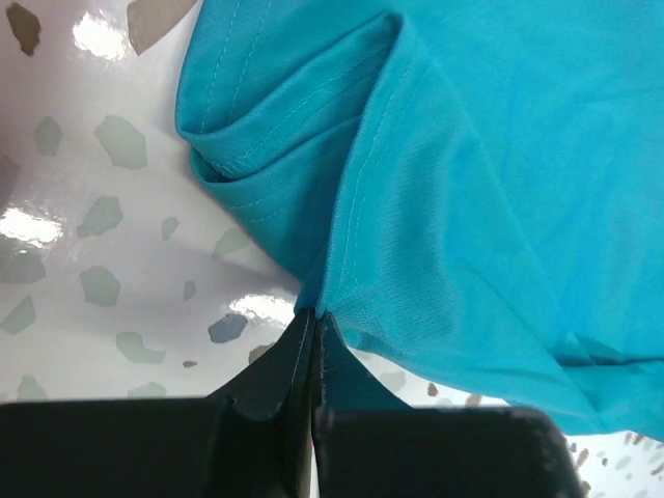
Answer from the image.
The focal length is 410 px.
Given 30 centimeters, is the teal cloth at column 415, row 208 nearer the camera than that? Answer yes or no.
yes
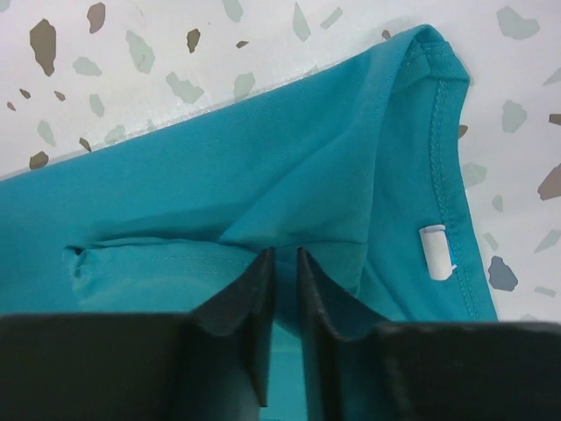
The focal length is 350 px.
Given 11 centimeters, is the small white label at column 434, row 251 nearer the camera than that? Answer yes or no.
no
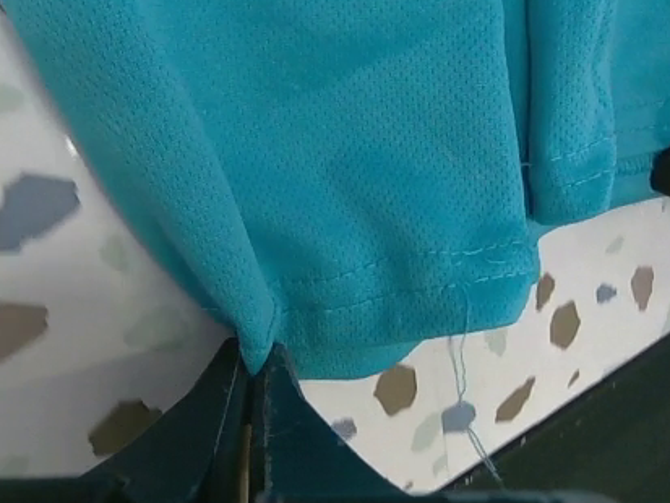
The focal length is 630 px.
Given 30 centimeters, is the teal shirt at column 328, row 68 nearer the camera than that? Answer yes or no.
yes
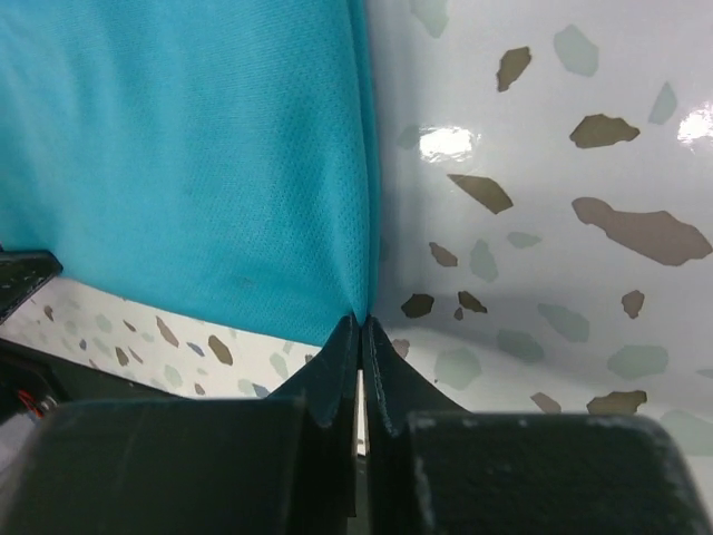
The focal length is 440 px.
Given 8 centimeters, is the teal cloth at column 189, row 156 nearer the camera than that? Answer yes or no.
no
